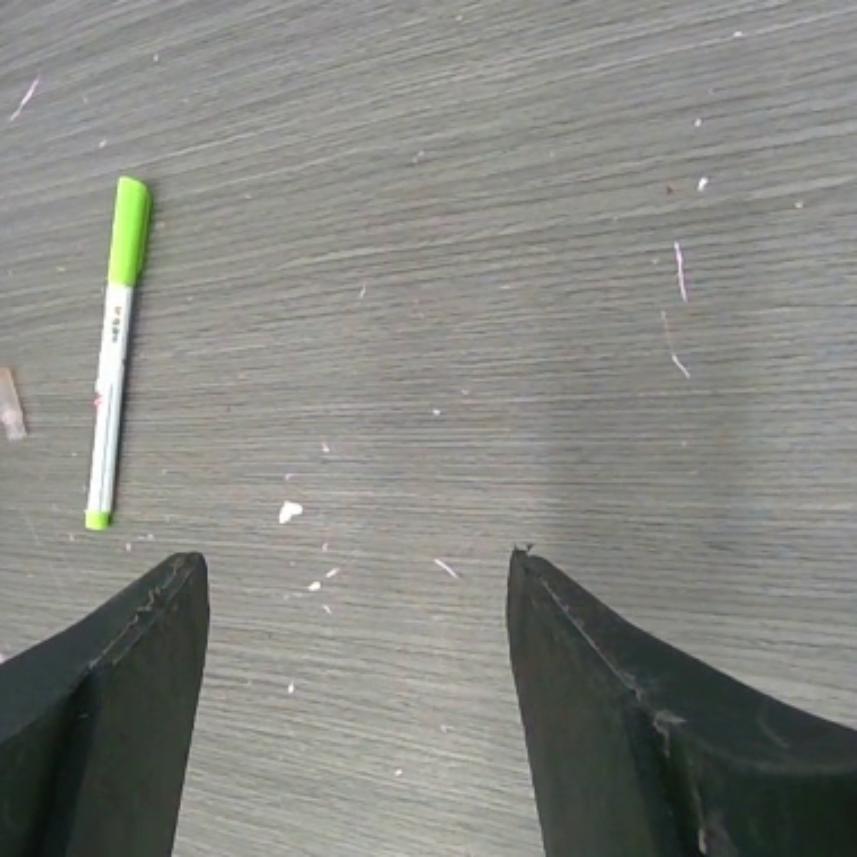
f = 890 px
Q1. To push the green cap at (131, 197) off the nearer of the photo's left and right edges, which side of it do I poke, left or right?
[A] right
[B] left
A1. [A]

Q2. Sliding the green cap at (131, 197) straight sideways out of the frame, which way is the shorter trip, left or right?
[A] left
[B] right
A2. [A]

